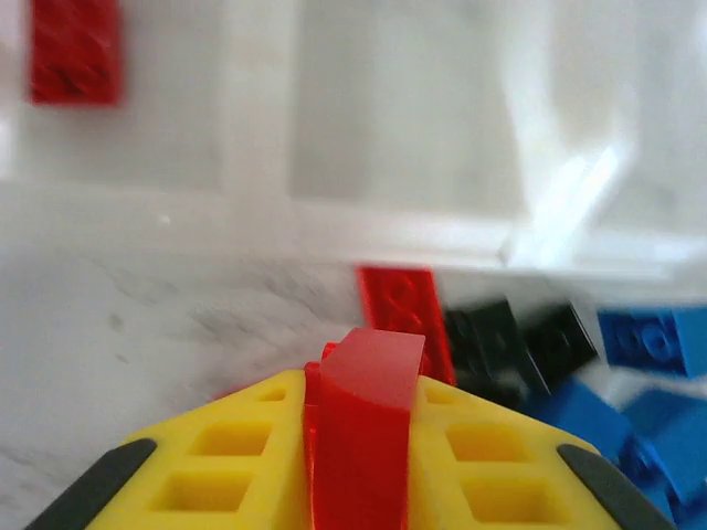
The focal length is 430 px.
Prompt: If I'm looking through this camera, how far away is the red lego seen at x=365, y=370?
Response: Along the camera's viewing axis, the red lego seen at x=365, y=370 is 0.085 m out.

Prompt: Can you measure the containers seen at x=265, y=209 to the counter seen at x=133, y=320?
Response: The vector from the containers seen at x=265, y=209 to the counter seen at x=133, y=320 has a length of 0.078 m.

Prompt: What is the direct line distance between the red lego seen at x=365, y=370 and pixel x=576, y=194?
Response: Measured point to point, the red lego seen at x=365, y=370 and pixel x=576, y=194 are 0.199 m apart.

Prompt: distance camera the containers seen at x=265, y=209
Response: The distance between the camera and the containers seen at x=265, y=209 comes out to 0.205 m.

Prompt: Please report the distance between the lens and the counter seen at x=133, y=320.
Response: The counter seen at x=133, y=320 has a depth from the camera of 0.192 m.

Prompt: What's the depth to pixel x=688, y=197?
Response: The image puts pixel x=688, y=197 at a depth of 0.247 m.

